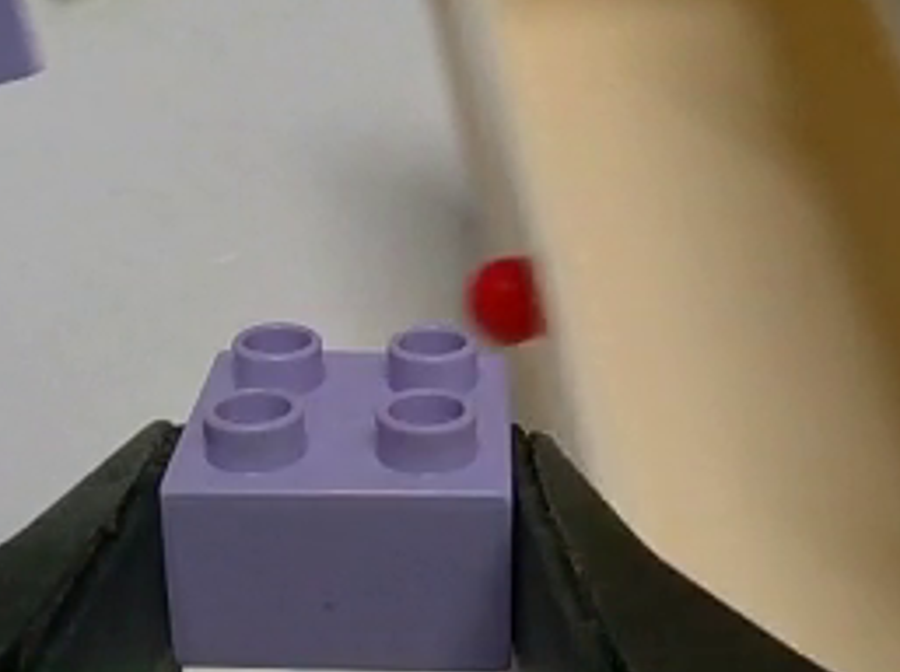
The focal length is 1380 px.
From the camera, which is not to the right of the other, the lego at pixel column 341, row 481 or the red knob? -> the lego
If a tool sweeps the red knob leftward in the camera image, does the red knob get closer to the lego at pixel column 341, row 481? -> yes
